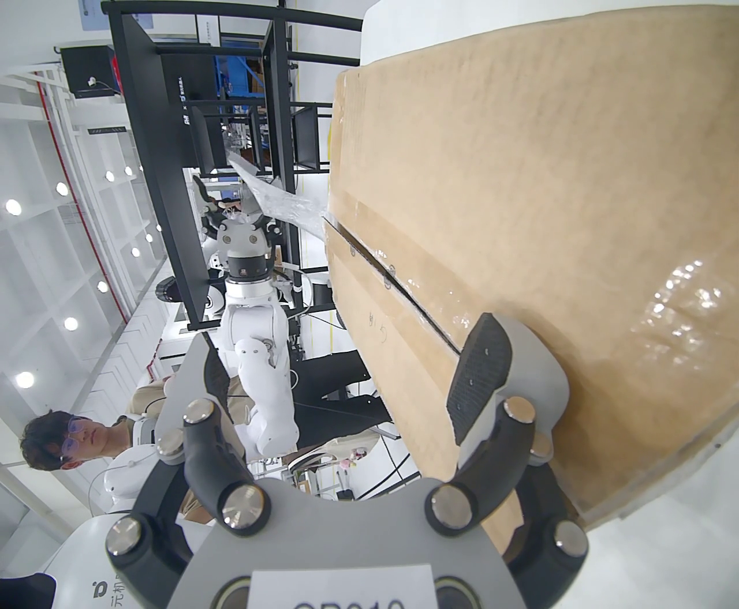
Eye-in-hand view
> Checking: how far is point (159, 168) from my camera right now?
Roughly 682 mm.
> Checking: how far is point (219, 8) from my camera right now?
Roughly 507 mm.
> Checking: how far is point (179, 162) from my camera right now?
Roughly 868 mm.
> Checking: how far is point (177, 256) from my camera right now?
Roughly 741 mm.
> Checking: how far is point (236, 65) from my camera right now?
Roughly 2923 mm.
